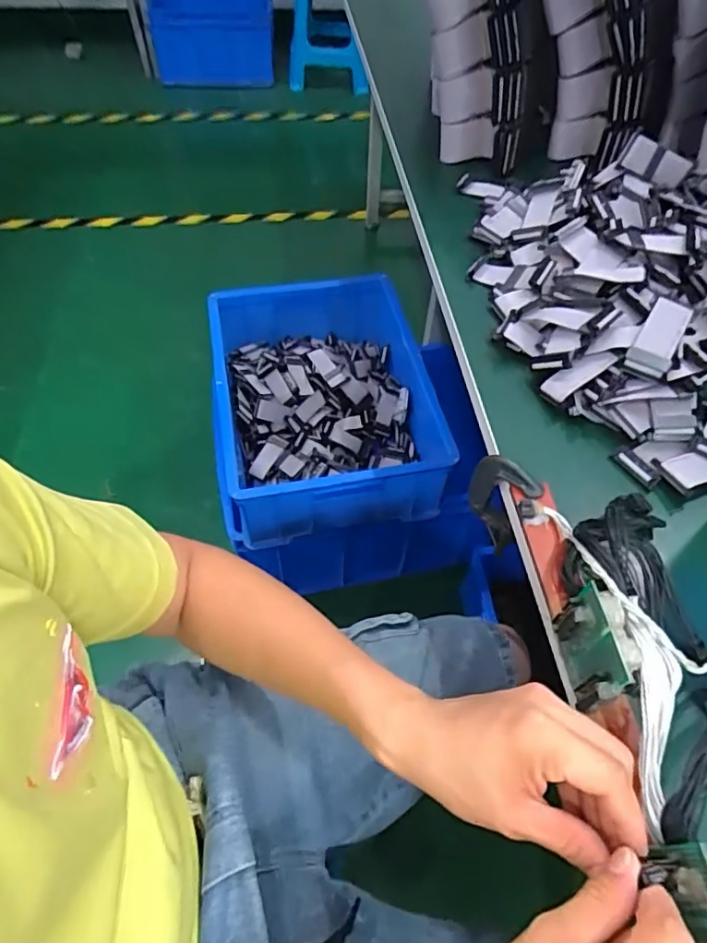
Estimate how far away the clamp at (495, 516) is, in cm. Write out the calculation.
Edge pixels: (543, 487), (492, 543)
Real size ≈ 6.9 cm
Apparent size = sqrt((543 - 492)^2 + (543 - 487)^2) = 76 px
Focal length ≈ 570 px
Distance = focal length * real size / apparent size = 570 * 6.9 / 76 = 51.8 cm
